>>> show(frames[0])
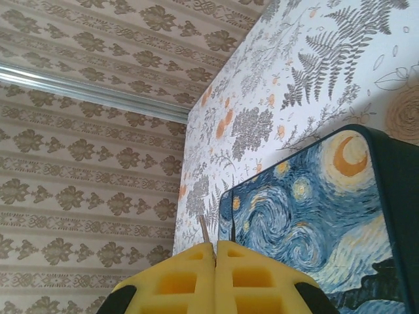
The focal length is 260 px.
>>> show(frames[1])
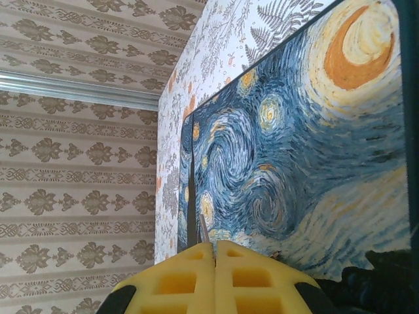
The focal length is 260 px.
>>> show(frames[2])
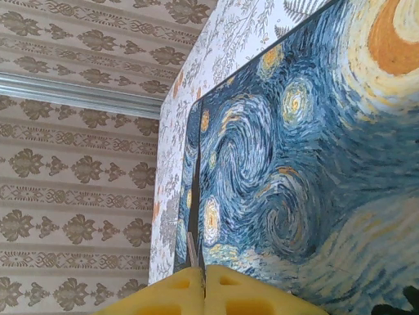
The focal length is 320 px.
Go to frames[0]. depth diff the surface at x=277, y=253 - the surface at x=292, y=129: -132 millimeters
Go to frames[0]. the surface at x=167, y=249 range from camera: 775 millimeters
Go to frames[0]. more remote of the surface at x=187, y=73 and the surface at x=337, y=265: the surface at x=187, y=73
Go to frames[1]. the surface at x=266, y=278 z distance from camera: 71 millimeters
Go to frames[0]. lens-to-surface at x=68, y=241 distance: 687 millimeters
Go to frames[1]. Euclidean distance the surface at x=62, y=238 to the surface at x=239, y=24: 684 millimeters
